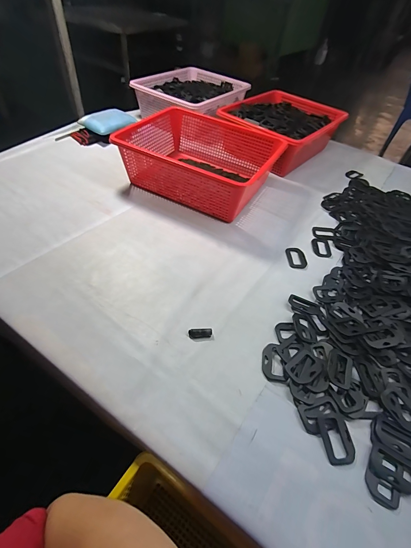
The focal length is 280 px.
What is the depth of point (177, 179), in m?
0.714
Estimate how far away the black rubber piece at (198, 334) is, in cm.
48.1
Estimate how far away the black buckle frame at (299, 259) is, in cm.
64.0
